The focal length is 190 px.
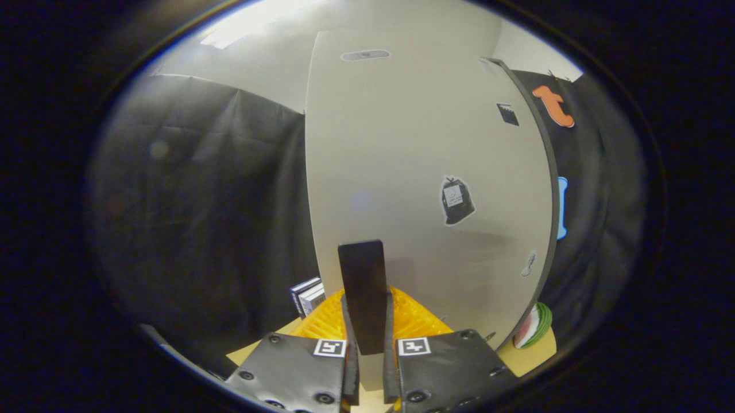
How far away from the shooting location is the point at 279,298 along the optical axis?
73.5 cm

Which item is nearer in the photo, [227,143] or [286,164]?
[227,143]

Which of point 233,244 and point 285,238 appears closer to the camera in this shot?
point 233,244

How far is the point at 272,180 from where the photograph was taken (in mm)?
819

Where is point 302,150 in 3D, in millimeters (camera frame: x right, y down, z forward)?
(-418, -435, 1012)

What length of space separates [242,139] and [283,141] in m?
0.264

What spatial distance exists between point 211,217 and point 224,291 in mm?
343

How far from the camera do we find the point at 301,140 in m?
1.009

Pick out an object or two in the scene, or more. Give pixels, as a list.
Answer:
- pale shoe cabinet door (402, 172)
- dark handle (362, 292)

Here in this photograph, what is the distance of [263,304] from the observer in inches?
25.74

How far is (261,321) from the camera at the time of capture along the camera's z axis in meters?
0.608

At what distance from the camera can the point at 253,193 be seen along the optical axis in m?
0.719

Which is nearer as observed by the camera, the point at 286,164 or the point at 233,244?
the point at 233,244

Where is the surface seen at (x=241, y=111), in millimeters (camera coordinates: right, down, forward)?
(-639, -574, 612)

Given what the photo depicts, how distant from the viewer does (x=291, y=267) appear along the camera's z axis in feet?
2.798

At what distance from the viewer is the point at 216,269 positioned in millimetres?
505

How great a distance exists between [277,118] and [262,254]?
83.5 centimetres

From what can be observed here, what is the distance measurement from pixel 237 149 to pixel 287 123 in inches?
16.03
